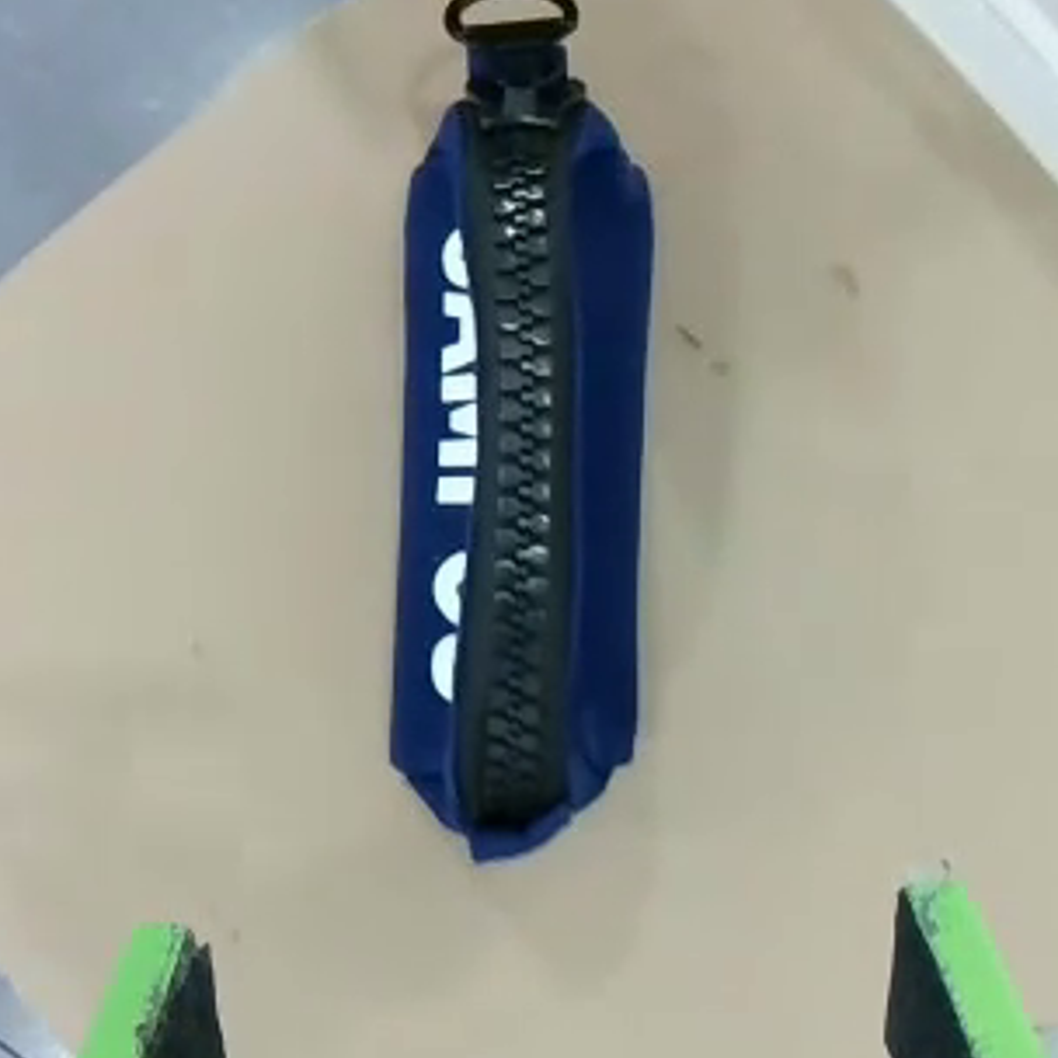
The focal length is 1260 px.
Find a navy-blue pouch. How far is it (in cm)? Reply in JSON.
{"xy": [530, 207], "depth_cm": 31.8}
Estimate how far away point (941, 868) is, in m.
0.394
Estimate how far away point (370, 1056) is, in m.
0.394
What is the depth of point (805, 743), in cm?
39.8
